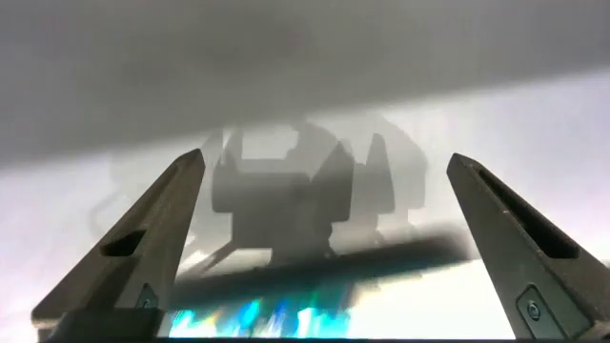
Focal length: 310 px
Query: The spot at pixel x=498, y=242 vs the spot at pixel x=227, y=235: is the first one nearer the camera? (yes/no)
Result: Yes
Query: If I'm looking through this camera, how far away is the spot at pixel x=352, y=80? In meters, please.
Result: 0.220 meters
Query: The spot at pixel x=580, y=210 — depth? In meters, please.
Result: 0.206 meters
